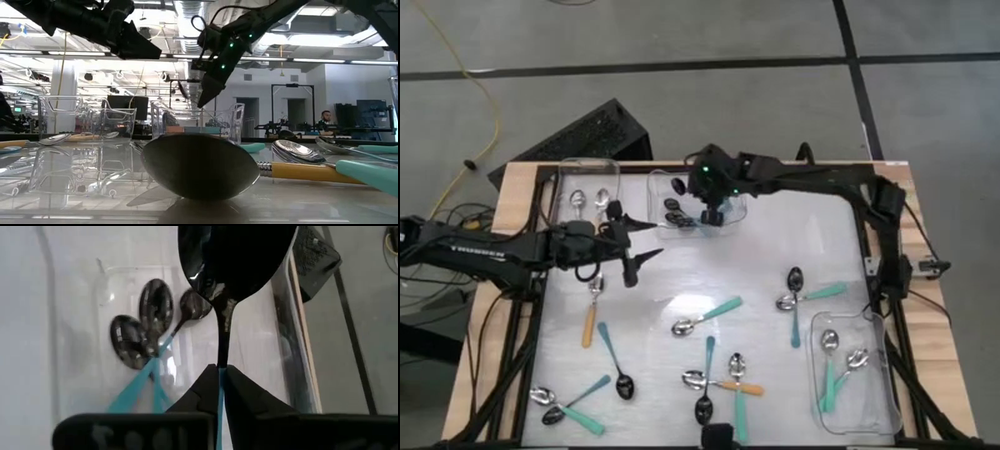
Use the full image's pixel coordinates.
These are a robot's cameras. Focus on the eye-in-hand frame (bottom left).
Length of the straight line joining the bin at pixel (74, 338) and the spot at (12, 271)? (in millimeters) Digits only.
81
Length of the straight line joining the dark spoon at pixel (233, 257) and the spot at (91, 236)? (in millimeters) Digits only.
194
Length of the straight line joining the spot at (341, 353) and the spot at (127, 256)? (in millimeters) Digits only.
1529
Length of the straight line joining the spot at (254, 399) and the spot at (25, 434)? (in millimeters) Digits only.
188
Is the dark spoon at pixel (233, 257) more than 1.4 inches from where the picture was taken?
Yes.
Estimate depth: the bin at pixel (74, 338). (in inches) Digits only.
7.3
